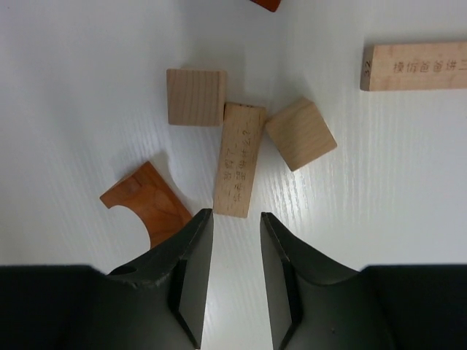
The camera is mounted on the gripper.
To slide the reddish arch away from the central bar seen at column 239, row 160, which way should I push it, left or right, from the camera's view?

left

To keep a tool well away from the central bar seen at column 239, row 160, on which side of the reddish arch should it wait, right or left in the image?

left

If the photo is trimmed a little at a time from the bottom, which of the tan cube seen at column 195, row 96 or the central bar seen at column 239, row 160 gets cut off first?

the central bar

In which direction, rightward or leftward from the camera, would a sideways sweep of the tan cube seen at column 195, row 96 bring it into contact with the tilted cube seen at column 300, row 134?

rightward

